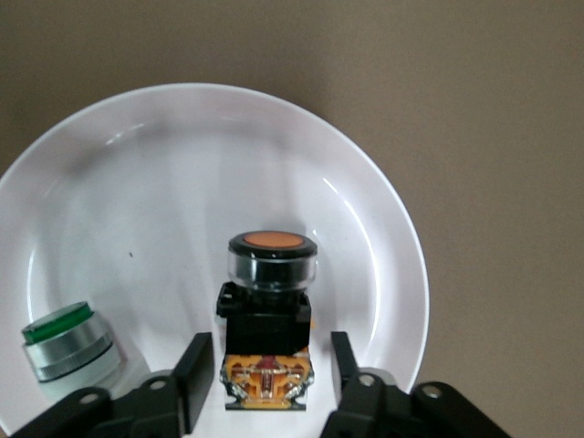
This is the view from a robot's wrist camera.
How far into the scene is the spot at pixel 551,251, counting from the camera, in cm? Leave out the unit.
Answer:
16.7
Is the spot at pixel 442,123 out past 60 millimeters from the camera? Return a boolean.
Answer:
true
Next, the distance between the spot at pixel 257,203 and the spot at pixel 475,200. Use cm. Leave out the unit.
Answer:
10.0
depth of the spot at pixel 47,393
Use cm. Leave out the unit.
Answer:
12.9
